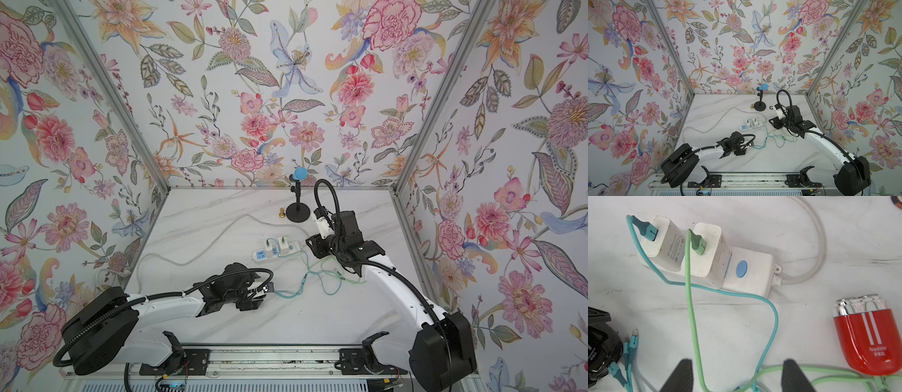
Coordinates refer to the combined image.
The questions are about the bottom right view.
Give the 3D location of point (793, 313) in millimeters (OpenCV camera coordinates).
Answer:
(58, 20, 283)

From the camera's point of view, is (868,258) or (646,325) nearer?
(868,258)

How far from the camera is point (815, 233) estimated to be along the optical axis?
0.973 feet

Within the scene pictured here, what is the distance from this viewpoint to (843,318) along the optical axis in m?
0.249

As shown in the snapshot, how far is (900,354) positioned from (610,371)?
318 mm

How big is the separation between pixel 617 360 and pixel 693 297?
12.0 cm

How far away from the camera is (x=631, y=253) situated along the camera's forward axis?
0.340m

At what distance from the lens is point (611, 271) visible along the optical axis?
340mm

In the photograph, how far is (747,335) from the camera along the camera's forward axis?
0.944 ft

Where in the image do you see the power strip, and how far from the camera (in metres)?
(749, 271), 0.271 metres

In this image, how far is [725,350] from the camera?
0.948 feet

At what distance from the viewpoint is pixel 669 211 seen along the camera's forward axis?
34.3cm

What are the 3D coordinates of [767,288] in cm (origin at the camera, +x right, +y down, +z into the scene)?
(2.5, -0.8, 26.8)

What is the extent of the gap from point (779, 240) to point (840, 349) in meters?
0.142

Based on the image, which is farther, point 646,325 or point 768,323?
point 646,325

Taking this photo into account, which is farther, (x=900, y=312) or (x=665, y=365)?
(x=665, y=365)

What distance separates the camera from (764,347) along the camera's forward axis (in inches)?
11.11

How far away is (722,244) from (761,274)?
6.2cm
